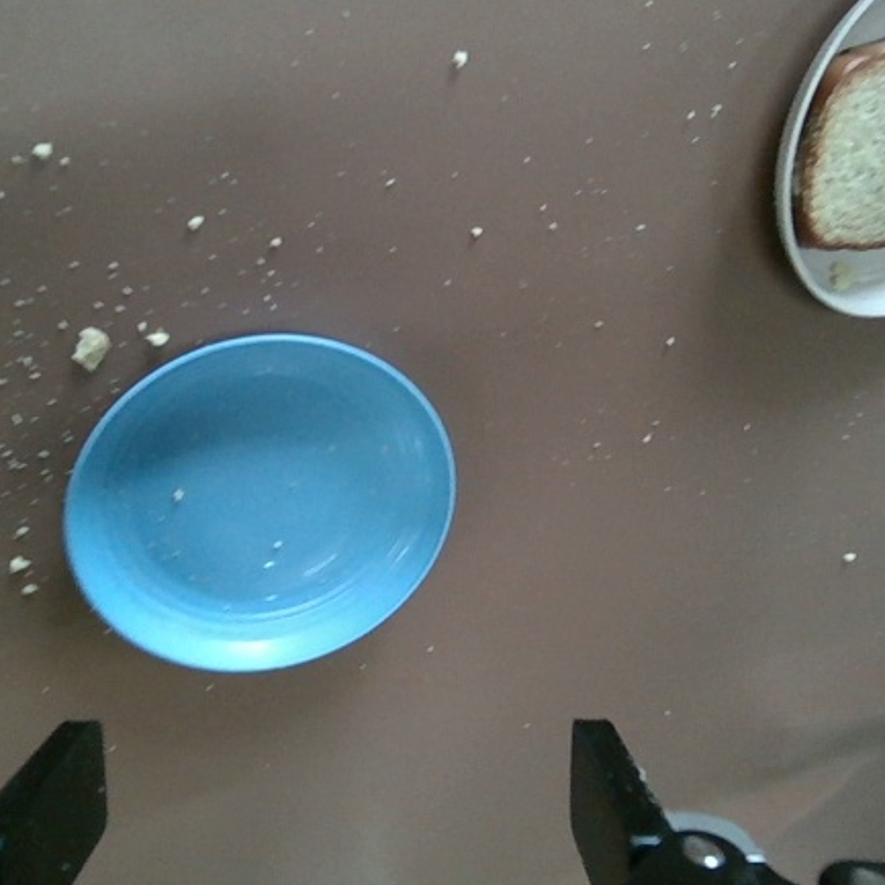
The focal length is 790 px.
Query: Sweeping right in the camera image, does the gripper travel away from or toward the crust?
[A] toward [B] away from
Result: A
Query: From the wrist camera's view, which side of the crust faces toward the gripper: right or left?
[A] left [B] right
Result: A
